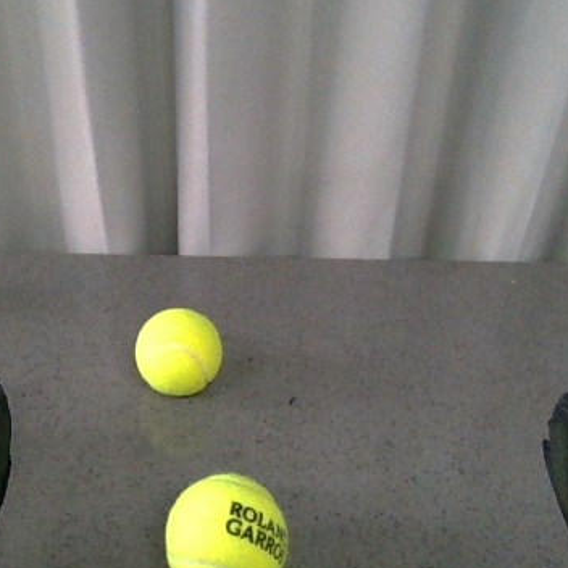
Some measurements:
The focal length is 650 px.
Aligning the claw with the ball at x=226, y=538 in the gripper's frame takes 0.3 cm left and 22.1 cm down.
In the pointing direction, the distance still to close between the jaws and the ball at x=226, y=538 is 14.1 cm.
